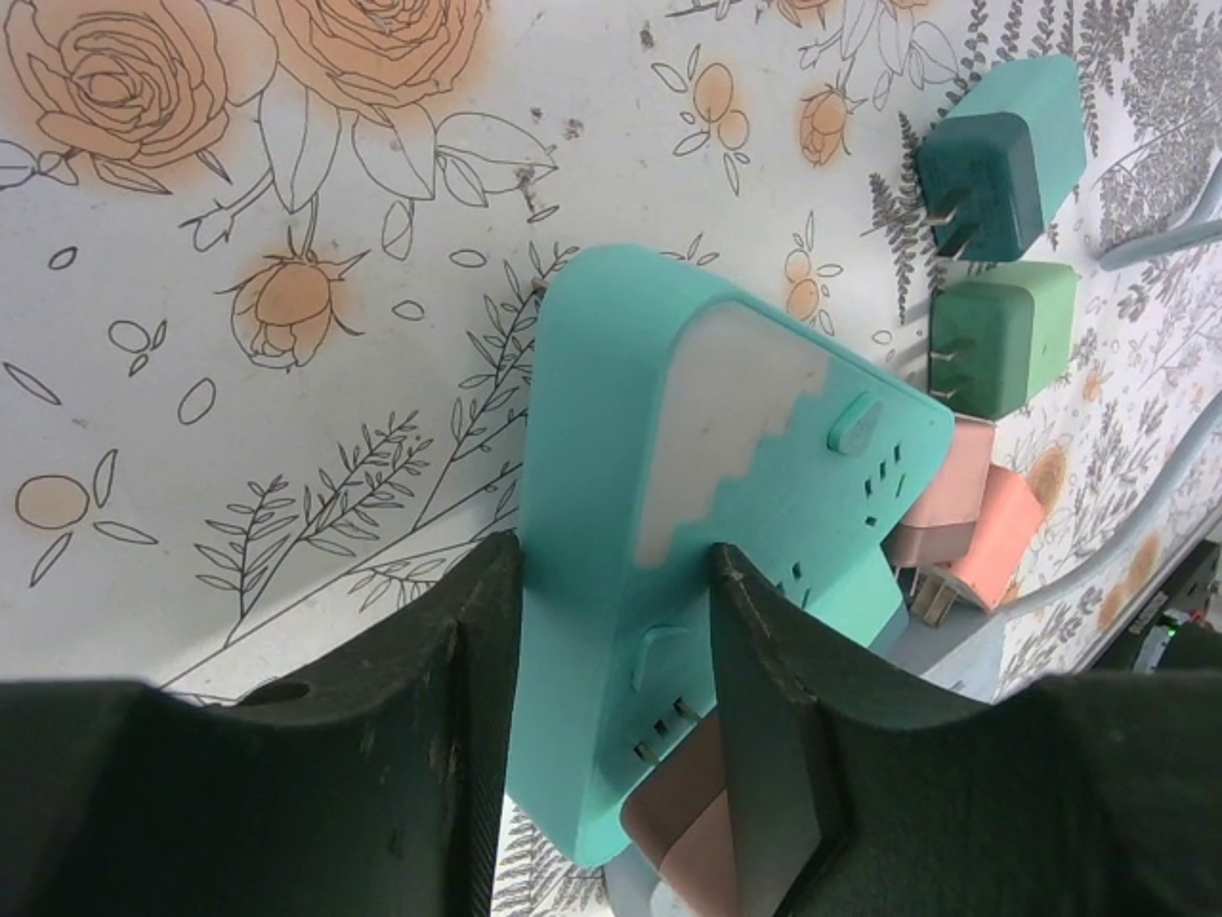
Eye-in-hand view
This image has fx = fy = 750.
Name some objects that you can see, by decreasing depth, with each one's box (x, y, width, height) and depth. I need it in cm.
green plastic block: [930, 262, 147, 158], 22.8 cm
teal plastic block: [806, 550, 101, 105], 21.3 cm
teal plastic block: [916, 55, 170, 207], 20.0 cm
teal plastic block: [508, 246, 445, 619], 12.3 cm

